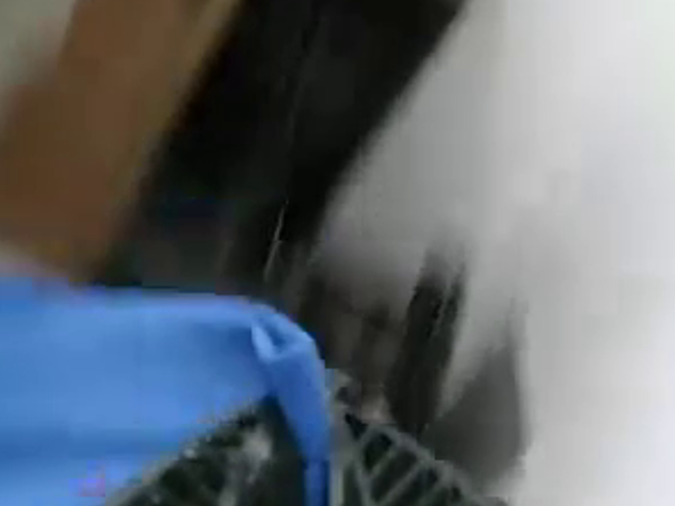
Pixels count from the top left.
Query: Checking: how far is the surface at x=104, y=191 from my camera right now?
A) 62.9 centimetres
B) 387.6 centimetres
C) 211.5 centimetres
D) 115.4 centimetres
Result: D) 115.4 centimetres
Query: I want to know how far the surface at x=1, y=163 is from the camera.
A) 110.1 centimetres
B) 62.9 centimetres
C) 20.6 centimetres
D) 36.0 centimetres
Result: A) 110.1 centimetres
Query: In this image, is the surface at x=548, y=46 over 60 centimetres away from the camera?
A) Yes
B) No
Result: A) Yes
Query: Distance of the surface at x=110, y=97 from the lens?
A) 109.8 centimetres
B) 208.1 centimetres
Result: A) 109.8 centimetres
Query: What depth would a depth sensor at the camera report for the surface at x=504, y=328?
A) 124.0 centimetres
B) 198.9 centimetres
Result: A) 124.0 centimetres
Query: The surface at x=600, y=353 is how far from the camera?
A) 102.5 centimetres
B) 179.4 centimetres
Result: A) 102.5 centimetres
